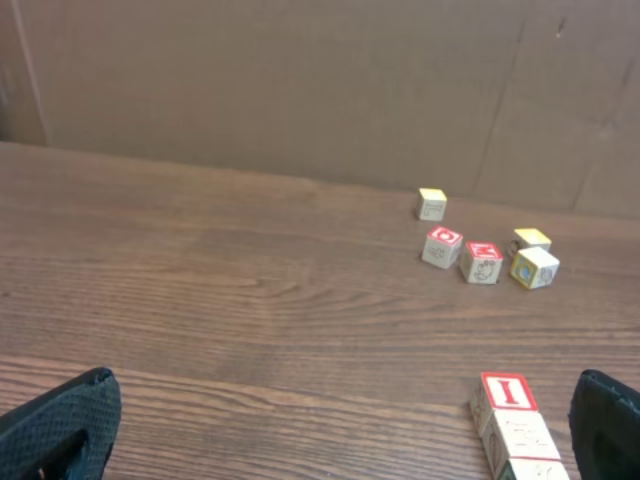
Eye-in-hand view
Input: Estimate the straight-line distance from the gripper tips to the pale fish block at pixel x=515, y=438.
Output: 202 mm
